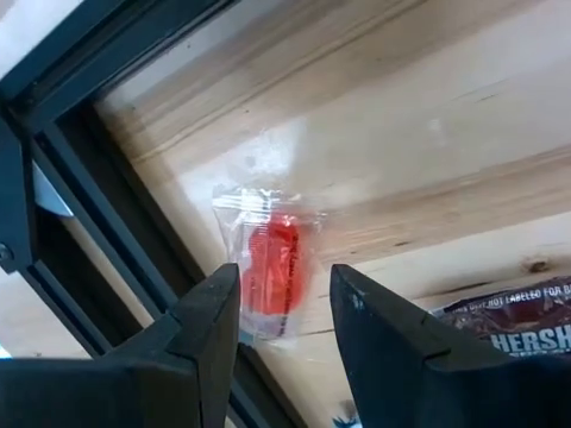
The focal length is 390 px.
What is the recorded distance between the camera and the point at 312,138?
0.125m

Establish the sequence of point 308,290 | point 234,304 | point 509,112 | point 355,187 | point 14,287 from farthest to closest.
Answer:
point 14,287 → point 308,290 → point 355,187 → point 509,112 → point 234,304

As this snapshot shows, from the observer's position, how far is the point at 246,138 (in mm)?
131

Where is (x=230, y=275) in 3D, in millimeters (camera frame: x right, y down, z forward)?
(-14, 15, 94)

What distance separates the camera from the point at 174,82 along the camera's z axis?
127 mm

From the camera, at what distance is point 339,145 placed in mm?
125

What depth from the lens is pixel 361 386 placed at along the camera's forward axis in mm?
85

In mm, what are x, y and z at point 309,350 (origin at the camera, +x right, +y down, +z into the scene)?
(10, 61, 172)

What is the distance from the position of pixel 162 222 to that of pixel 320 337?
8.2 cm

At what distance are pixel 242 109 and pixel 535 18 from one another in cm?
8.1

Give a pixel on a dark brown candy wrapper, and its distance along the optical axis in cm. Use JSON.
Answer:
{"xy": [543, 327], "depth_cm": 12.0}

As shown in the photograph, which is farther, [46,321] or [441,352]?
[46,321]

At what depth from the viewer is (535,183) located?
0.382 feet

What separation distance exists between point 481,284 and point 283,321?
0.238 ft

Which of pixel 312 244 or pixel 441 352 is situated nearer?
pixel 441 352

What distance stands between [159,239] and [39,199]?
0.048 m

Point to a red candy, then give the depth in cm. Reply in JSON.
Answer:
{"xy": [273, 272], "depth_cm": 14.4}

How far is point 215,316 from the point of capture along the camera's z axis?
0.235 feet

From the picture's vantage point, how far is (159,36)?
0.330ft
